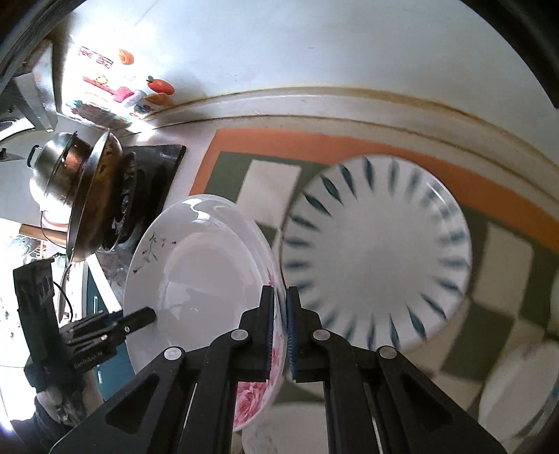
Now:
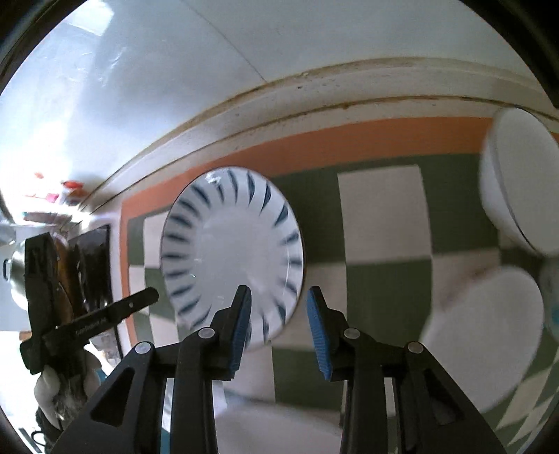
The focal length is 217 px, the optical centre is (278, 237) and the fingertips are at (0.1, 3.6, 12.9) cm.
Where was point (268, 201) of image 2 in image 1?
[443, 217]
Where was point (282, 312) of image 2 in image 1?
[418, 327]
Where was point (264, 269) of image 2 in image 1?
[405, 278]
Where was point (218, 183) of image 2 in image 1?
[395, 174]
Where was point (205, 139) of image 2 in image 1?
[381, 120]
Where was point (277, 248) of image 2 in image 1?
[432, 264]
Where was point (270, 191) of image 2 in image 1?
[451, 209]
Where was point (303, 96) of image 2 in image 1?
[491, 146]
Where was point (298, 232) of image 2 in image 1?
[466, 261]
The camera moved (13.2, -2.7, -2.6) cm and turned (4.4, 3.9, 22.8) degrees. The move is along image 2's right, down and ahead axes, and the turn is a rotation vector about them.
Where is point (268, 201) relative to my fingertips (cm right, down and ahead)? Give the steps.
In image 1: (443, 217)
Lens distortion: too large to triangulate
Depth by eye ≈ 19.5 cm
Right of the camera = (x − centre x) × depth / focal length = (268 − 278) × 19.5 / 217 = -0.9 cm
Down from the camera = (y − centre y) × depth / focal length = (201 − 237) × 19.5 / 217 = -3.2 cm
From the fingertips = (right, down, depth) − fingertips = (-0.9, -3.2, 19.5) − (0.1, 3.6, 12.9) = (-1.0, -6.8, 6.6) cm
Between the fingers? no
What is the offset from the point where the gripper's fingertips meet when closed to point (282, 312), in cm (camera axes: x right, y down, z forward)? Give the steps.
In image 1: (418, 327)
Lens distortion: too large to triangulate
Depth by eye ≈ 18.2 cm
Right of the camera ≈ 0.3 cm
Down from the camera ≈ 6.6 cm
From the fingertips = (right, down, depth) − fingertips = (0.3, 6.6, 18.2) − (0.1, 3.6, 12.9) = (0.2, 3.0, 5.3) cm
Between the fingers? no
